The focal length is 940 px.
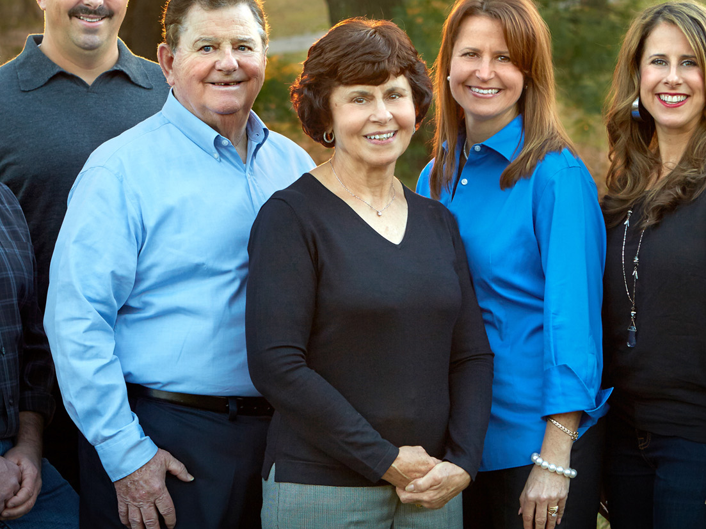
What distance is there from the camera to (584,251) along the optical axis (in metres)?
2.58

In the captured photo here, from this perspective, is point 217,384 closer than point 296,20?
Yes

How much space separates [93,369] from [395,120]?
1033 mm

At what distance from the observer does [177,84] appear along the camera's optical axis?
275 cm

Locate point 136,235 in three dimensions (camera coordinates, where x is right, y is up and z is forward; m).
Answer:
(-0.60, 0.08, 2.59)

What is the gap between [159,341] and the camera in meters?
2.60

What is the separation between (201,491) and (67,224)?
834mm

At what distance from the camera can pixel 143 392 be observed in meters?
2.63

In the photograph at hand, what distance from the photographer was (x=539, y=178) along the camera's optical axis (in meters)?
2.62

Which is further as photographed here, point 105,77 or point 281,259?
point 105,77

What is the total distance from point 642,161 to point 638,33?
1.26 feet

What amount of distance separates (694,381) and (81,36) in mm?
2290

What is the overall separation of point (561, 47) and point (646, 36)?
14.1 feet

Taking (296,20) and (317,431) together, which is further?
(296,20)

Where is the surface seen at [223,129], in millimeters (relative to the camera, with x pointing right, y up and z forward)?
(-384, 401, 2771)

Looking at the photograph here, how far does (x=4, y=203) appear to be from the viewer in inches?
111

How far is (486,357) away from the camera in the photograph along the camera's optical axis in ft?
8.42

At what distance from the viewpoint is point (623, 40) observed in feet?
9.60

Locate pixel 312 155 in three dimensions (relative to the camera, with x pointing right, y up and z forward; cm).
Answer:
(-53, 143, 1224)

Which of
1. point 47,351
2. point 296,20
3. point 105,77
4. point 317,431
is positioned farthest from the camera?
point 296,20

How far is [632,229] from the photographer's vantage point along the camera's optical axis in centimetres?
275

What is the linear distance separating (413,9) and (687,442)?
5.05 metres

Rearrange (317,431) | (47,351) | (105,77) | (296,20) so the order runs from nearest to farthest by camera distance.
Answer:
(317,431)
(47,351)
(105,77)
(296,20)
